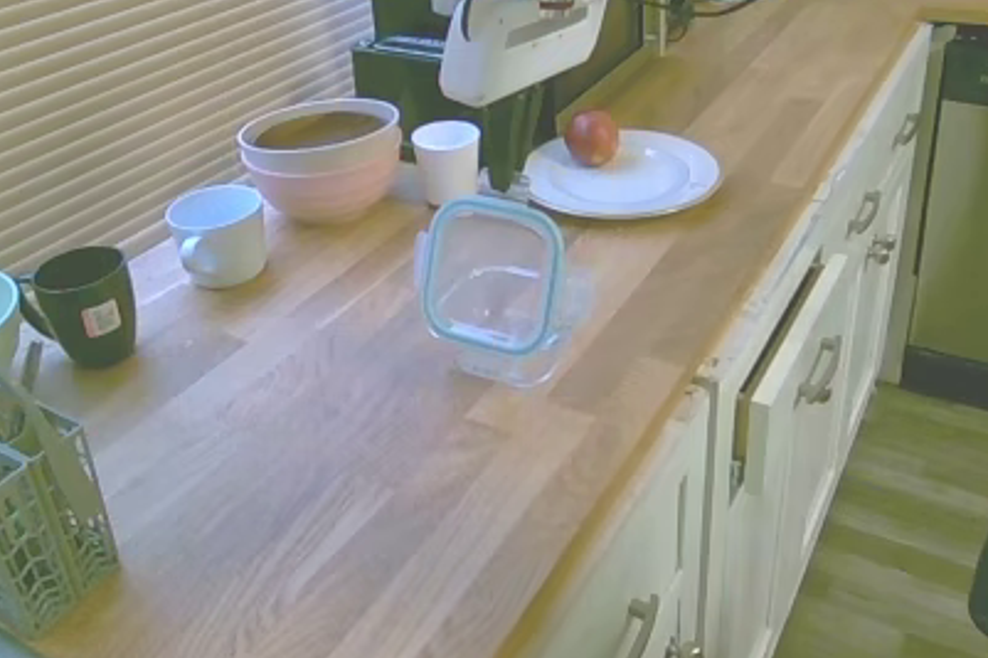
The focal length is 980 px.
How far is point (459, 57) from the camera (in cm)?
69.5
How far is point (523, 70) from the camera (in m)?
0.743
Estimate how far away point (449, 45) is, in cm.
69.7
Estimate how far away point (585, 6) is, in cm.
80.6
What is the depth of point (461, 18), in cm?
68.0
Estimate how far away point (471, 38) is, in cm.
68.7
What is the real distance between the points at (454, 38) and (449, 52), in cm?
1.1
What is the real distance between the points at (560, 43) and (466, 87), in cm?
12.2
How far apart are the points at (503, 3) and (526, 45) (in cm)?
5.4
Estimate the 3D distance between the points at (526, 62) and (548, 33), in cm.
3.5
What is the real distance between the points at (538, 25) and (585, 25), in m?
0.082
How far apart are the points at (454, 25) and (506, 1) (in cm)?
4.1
